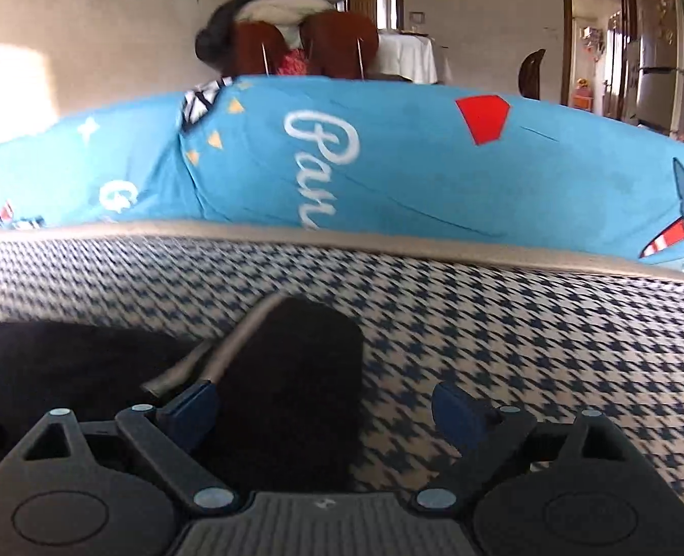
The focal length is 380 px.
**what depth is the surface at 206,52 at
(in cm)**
148.0 centimeters

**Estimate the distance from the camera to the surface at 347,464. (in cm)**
18.7 centimeters

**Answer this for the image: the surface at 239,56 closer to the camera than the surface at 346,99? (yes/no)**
no

